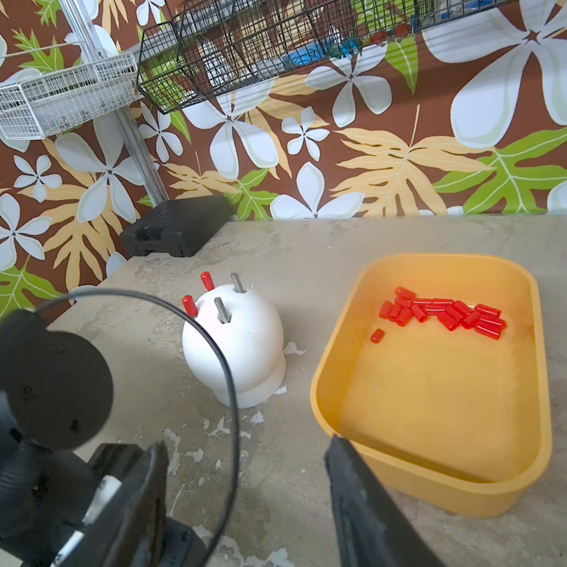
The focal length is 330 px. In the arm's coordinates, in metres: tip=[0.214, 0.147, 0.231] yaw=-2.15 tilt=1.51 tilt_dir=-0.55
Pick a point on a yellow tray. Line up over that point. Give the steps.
Yellow tray: at (440, 493)
Where the gripper would land: below the image
Error right in the image ≈ 0.079 m
Error up in the image ≈ 0.069 m
Image right, in the arm's axes = (cos(yaw), sin(yaw)) = (cos(-2.15), sin(-2.15)) = (-0.547, -0.837)
Image up, in the arm's axes = (-sin(yaw), cos(yaw)) = (0.837, -0.547)
Move = error right × image right + error up × image up = 0.079 × (-0.547, -0.837) + 0.069 × (0.837, -0.547) = (0.015, -0.104) m
Target = tip + move = (0.214, 0.147) + (0.015, -0.104) = (0.229, 0.043) m
Length of the move = √(0.015² + (-0.104)²) = 0.105 m
Already lined up (within 0.02 m)? 0.105 ≥ 0.02, so no
